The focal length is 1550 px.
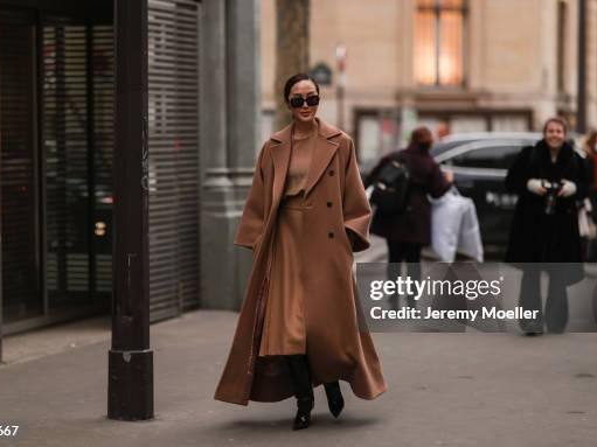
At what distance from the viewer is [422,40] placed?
144ft

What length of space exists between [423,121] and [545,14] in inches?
178

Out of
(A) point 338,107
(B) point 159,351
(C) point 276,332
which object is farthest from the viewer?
(A) point 338,107

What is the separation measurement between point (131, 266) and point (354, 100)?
35210mm

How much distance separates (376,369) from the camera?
27.8 ft

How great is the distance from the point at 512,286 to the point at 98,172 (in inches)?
150

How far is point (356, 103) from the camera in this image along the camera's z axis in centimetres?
4338

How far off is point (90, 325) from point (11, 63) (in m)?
2.36

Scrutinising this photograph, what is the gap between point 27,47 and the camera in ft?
41.8

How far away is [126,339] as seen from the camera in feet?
27.6

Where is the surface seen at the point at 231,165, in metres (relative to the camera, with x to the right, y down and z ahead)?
(-0.62, -0.55, 14.51)

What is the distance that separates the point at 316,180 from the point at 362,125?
34.9 meters

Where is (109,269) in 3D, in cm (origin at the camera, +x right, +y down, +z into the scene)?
(-169, 41, 1391)

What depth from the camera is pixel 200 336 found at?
40.4 feet

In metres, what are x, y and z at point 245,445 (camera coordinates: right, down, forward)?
(-0.27, 1.13, 7.89)

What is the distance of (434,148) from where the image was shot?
68.3 ft

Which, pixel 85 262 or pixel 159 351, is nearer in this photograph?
pixel 159 351

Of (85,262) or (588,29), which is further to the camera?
(588,29)

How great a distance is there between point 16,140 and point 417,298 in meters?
3.53

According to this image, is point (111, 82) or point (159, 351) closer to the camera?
point (159, 351)

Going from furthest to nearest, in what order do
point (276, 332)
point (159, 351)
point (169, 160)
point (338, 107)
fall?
1. point (338, 107)
2. point (169, 160)
3. point (159, 351)
4. point (276, 332)

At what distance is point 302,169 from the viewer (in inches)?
328

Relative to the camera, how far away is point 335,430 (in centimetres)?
827
